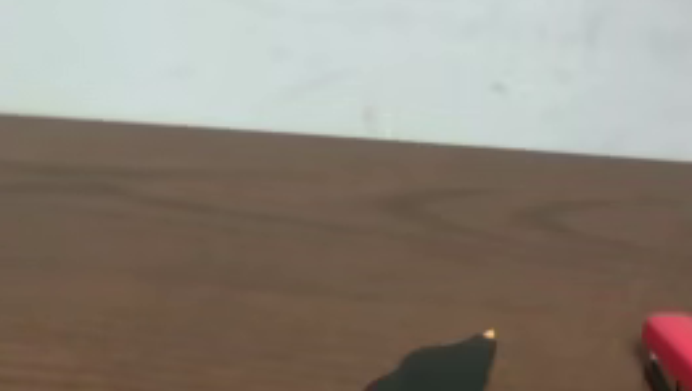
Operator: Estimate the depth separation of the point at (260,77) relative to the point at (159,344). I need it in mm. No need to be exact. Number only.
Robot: 211
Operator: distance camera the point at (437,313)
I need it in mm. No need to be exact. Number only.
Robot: 430
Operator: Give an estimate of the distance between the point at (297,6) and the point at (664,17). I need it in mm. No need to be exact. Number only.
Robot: 237
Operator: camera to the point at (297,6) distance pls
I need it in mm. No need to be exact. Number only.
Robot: 584
